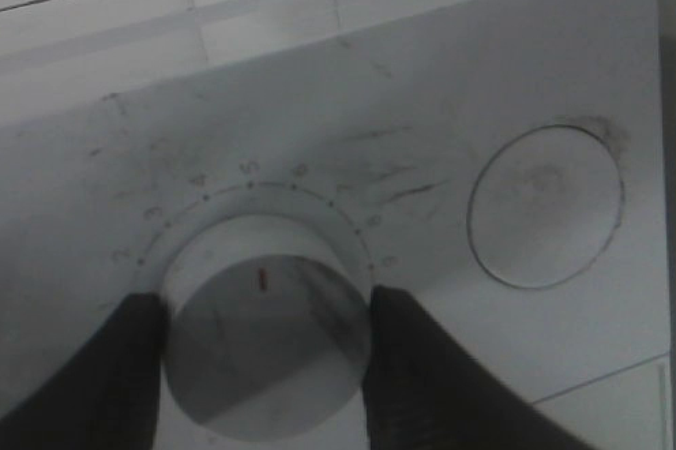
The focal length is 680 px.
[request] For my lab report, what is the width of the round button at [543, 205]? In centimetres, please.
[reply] 3.6 centimetres
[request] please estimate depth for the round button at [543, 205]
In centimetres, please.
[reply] 14.5 centimetres
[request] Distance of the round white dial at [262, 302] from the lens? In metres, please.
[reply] 0.114 metres
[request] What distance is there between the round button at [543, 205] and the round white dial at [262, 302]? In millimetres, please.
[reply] 68 millimetres
